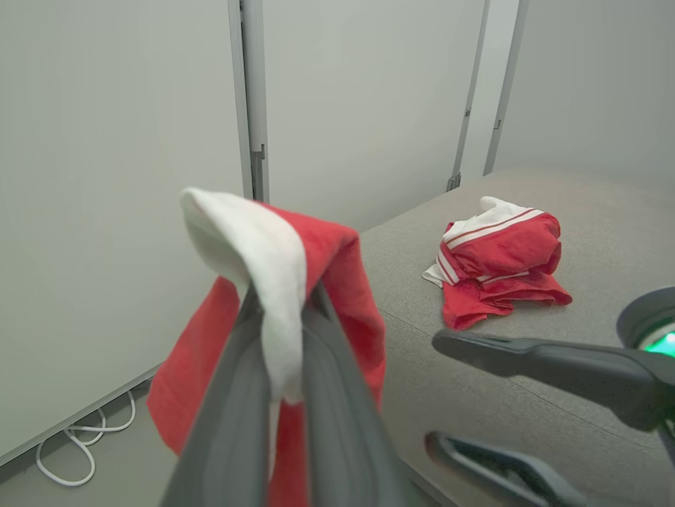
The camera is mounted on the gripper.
Please report the distance between the lens and the spot at pixel (470, 96). Use cm.

142.6

depth from camera for the spot at pixel (62, 360)
Use cm.

55.3

Estimate how far from the lens the spot at pixel (123, 211) is. Use cm.

55.5

Does the spot at pixel (299, 51) fall at a range of less than 29 centimetres from the camera? (Y/N)

N

How far is the spot at pixel (633, 170) from me, looking through this camera in cm?

117.8

Given 80 centimetres, is the spot at pixel (143, 82) nearer the camera than that? (Y/N)

Y

Say the depth of the spot at pixel (338, 256). Use cm.

9.9

Estimate the distance that separates the spot at pixel (143, 82) and the spot at pixel (62, 360). Use cm.

50.6

